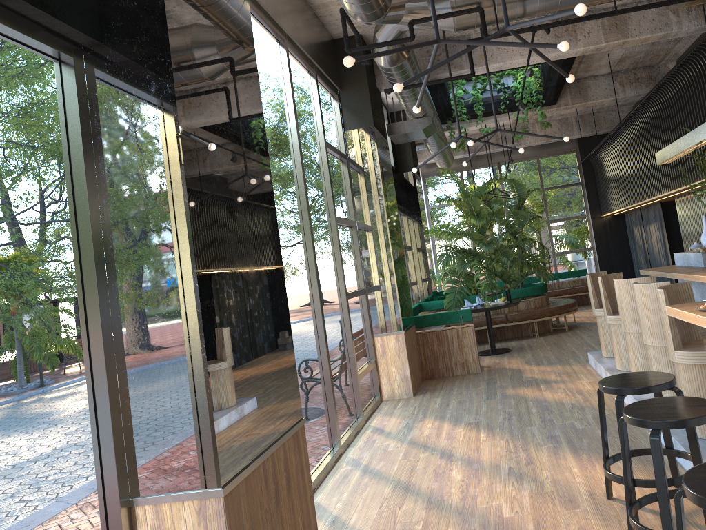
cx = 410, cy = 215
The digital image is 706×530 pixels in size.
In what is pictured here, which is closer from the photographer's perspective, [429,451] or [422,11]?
[429,451]

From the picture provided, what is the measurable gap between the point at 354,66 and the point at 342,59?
0.60 ft

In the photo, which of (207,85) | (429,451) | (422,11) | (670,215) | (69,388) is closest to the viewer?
(69,388)

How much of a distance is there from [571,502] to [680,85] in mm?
6167

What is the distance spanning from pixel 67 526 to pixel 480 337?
9.23 m

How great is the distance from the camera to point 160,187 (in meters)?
2.47

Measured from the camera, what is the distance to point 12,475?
6.35 feet

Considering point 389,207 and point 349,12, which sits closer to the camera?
point 349,12

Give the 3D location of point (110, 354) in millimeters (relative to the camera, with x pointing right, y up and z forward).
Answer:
(-1187, -546, 2418)

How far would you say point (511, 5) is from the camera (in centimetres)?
524

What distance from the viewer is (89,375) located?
2368 millimetres

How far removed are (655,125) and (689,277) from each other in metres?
4.39

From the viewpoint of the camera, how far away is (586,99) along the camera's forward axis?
1111 cm

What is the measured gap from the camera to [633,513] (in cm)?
287

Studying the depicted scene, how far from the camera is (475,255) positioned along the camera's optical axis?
464 inches

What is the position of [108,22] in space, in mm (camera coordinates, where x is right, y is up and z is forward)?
(-1259, 803, 2543)

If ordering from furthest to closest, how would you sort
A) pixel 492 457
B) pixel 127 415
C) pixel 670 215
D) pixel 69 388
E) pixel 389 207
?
pixel 670 215, pixel 389 207, pixel 492 457, pixel 127 415, pixel 69 388

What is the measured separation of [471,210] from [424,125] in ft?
12.3

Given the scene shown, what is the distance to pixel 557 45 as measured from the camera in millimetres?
3568

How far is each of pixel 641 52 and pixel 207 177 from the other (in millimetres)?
9184

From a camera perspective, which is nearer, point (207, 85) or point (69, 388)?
point (69, 388)

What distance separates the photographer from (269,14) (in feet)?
16.9

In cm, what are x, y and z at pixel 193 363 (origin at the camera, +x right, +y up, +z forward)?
(-85, -58, 240)
